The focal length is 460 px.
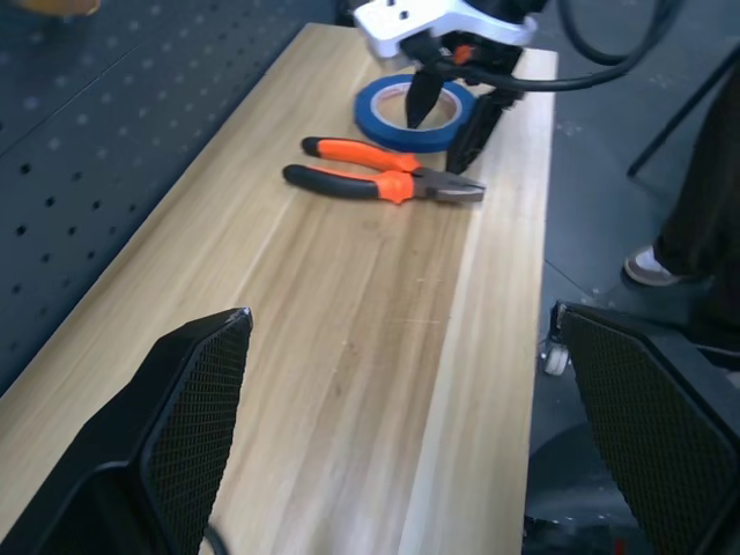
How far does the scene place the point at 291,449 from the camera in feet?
0.781

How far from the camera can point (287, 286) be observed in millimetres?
302

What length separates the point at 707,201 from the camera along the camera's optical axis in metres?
0.867

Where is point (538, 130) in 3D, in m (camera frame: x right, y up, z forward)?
(0.151, 0.134, 0.407)

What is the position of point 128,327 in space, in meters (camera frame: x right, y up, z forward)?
(-0.149, -0.030, 0.282)

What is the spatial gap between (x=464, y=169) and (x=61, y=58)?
272 millimetres

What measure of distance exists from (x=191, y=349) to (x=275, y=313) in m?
0.216

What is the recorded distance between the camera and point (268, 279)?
30.5 centimetres

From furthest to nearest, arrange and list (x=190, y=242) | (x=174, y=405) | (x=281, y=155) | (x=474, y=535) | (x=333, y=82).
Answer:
1. (x=333, y=82)
2. (x=281, y=155)
3. (x=190, y=242)
4. (x=474, y=535)
5. (x=174, y=405)

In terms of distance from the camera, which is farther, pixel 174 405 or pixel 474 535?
pixel 474 535

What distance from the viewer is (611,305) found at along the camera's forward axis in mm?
1075

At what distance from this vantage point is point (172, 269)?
309mm

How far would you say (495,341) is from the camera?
0.276 meters

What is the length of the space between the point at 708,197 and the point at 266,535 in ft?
3.251

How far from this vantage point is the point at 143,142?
0.320m

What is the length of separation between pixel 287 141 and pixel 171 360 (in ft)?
1.156

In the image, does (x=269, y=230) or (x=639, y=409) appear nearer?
(x=639, y=409)

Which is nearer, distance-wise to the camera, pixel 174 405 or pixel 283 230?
pixel 174 405

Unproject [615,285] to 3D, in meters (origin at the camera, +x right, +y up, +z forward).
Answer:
(0.600, -0.012, 1.109)

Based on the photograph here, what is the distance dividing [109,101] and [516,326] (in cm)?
28.9

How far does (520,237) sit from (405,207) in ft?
0.286

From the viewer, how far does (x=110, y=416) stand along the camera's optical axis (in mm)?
62

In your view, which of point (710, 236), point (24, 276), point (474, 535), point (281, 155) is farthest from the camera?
point (710, 236)
